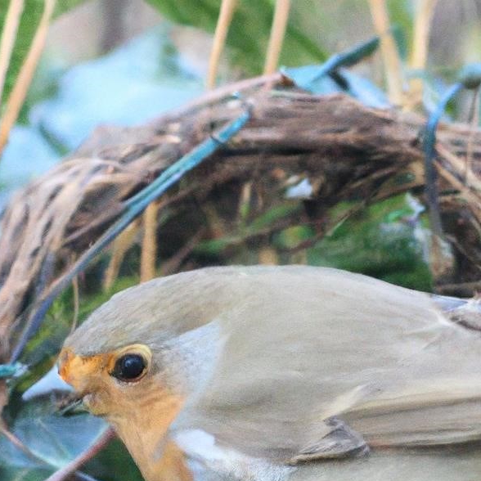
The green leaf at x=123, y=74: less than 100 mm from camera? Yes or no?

No.

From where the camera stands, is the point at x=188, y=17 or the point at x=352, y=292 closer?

The point at x=352, y=292.

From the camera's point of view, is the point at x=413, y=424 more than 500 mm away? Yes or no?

No.

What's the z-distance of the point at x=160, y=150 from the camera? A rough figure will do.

273 mm.

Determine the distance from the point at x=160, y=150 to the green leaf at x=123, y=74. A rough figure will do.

45 mm.

